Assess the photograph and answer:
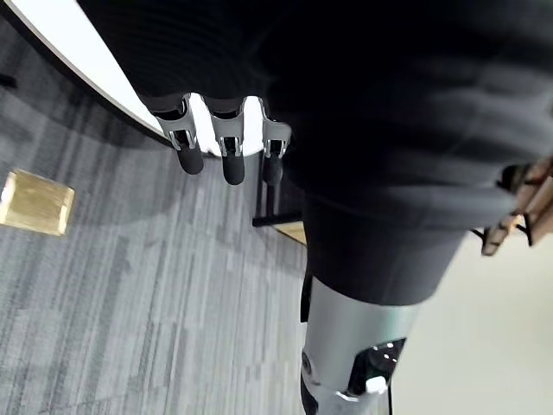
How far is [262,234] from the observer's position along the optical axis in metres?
1.169

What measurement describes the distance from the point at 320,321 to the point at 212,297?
2.858 ft

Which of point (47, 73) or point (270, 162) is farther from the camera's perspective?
point (47, 73)

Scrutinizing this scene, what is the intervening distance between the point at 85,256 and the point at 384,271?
27.84 inches

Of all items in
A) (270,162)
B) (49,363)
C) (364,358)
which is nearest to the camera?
(364,358)

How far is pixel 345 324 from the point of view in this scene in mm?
81

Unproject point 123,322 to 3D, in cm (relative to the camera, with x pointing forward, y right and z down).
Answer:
(63.9, -38.8, 25.7)

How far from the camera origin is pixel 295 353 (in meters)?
1.273

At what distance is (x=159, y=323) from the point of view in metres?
0.714

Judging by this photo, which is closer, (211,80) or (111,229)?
(211,80)

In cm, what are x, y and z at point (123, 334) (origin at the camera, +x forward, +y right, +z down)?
(63.3, -38.6, 28.4)

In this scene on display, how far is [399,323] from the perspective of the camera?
78mm

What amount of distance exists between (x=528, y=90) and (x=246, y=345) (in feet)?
3.580

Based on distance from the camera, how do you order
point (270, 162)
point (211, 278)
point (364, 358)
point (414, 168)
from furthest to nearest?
point (211, 278) → point (270, 162) → point (364, 358) → point (414, 168)

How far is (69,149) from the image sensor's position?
59.1 cm

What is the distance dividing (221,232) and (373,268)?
0.924m

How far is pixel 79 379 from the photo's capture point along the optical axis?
546 millimetres

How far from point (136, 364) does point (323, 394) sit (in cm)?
73.1

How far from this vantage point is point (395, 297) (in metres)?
0.072

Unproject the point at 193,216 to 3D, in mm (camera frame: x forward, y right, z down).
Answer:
(858, -296, 1)

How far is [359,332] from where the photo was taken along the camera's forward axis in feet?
0.264

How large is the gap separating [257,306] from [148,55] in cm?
108.9

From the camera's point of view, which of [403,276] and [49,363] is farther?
[49,363]
